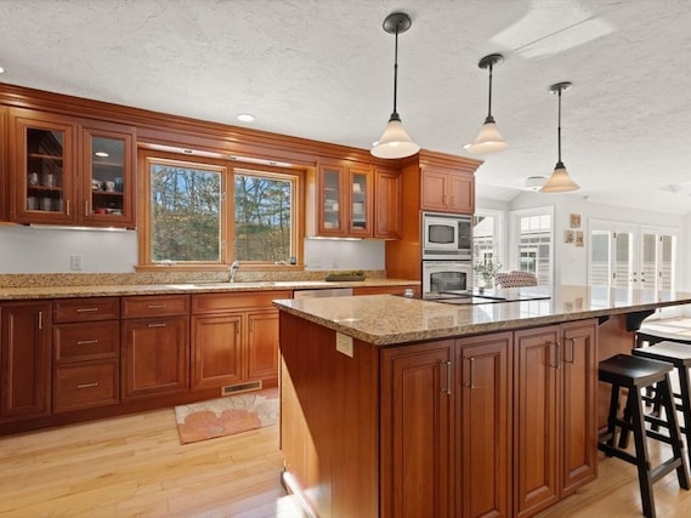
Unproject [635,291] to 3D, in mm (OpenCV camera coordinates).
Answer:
(2056, 232, 2642)

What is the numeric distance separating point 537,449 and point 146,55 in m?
2.95

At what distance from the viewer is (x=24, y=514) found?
5.25 ft

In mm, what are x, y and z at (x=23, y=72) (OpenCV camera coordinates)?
(-2118, -1230, 2266)

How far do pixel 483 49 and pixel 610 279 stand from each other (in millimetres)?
6766

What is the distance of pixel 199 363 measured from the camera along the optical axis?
2.87 m

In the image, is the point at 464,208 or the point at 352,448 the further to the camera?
the point at 464,208

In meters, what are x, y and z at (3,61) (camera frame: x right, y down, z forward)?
(-2.13, -1.23, 2.13)

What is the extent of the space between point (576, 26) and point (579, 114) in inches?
58.2

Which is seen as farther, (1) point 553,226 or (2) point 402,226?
(1) point 553,226

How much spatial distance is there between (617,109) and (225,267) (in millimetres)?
3732

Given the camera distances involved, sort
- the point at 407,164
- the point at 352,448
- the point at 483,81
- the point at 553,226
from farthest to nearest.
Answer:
the point at 553,226
the point at 407,164
the point at 483,81
the point at 352,448

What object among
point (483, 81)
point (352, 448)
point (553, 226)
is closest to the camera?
point (352, 448)

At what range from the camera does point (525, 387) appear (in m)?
1.56

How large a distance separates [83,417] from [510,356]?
287cm

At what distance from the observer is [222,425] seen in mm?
2507

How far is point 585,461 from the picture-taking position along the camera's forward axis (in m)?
1.84

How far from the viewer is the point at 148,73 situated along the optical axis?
231 centimetres

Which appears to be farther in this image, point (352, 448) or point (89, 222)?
point (89, 222)

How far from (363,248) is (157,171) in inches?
95.9

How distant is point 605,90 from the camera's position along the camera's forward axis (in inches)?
105

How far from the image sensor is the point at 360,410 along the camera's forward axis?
1263 millimetres

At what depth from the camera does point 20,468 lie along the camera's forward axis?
76.5 inches
